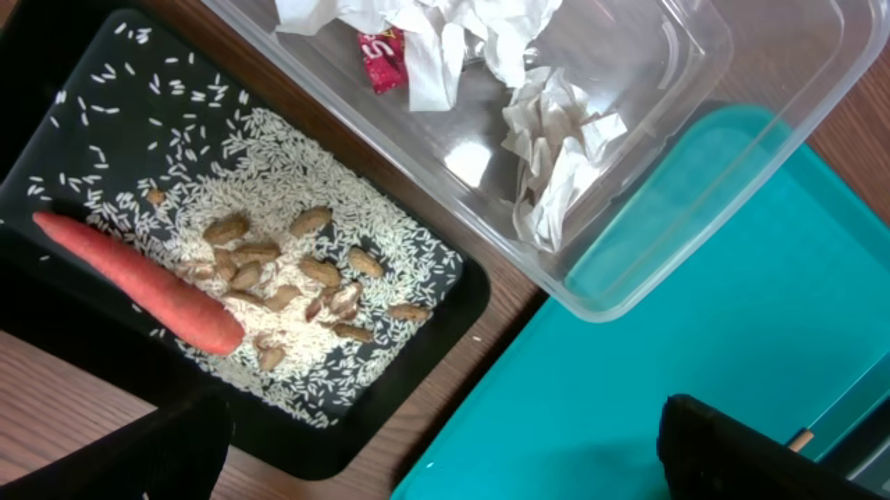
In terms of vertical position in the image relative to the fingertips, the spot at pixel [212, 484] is further down.
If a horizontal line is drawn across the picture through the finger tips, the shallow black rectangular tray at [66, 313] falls above it.
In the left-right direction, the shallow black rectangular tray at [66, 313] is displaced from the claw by 230mm to the left.
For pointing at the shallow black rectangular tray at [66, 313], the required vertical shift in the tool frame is down.
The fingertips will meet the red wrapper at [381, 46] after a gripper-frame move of 32mm to the left, 65mm up and 176mm forward.
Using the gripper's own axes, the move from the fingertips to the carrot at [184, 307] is 156mm to the left, 76mm down and 155mm forward.
